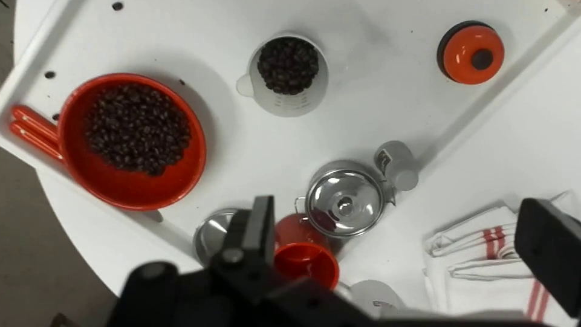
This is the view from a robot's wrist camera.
What's the camera's distance to the spot at pixel column 312, row 190, in inches? 22.2
I want to know how far the spot at pixel column 59, row 72 is from the camera. Measure in inches. 20.8
I need the actual distance from the spot at pixel column 323, row 38 to the spot at pixel column 24, row 126, not the on-screen one. Measure in inches. 14.7
